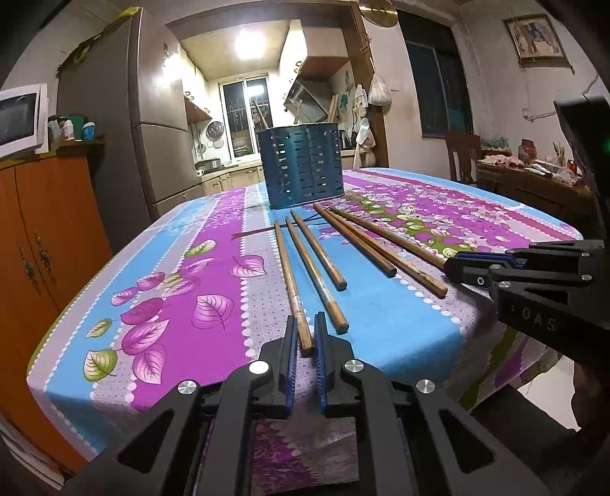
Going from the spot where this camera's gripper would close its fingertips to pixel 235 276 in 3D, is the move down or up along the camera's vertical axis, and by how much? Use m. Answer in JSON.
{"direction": "up", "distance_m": 0.020}

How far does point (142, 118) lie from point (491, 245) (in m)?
1.124

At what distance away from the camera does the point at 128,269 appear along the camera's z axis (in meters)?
0.268

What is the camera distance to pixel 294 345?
9.7cm

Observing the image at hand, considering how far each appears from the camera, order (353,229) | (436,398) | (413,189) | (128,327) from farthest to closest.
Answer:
(413,189) > (353,229) > (128,327) > (436,398)

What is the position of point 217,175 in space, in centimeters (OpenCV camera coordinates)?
(-93.2, -90.9, 230.4)

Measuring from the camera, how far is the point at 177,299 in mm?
183

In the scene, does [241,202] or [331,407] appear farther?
[241,202]

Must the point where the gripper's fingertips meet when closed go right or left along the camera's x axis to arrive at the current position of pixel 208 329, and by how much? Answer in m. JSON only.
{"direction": "left", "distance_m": 0.064}

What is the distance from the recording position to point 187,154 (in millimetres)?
1128

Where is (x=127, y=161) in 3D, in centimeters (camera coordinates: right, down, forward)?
(-73.1, -40.8, 70.3)

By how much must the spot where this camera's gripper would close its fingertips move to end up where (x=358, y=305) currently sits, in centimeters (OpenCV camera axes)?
(3.5, -0.5, 1.7)

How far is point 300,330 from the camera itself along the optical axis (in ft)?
0.426

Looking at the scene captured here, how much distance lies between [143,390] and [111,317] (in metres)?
0.116

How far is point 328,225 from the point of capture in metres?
0.291

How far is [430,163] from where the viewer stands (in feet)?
5.368

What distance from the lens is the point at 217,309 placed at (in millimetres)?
164

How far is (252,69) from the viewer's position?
2.653 meters

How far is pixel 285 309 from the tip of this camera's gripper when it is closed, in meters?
0.028

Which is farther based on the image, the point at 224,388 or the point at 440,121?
the point at 440,121

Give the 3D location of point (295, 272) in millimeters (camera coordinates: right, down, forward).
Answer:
(-7, 11, 198)

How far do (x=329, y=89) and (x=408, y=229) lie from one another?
2.551 meters

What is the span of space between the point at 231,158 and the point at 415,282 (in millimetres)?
3759

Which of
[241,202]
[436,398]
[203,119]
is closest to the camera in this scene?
[436,398]

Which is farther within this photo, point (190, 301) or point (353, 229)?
point (353, 229)

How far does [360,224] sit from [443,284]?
6.02 inches

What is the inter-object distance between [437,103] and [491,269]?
7.303 feet
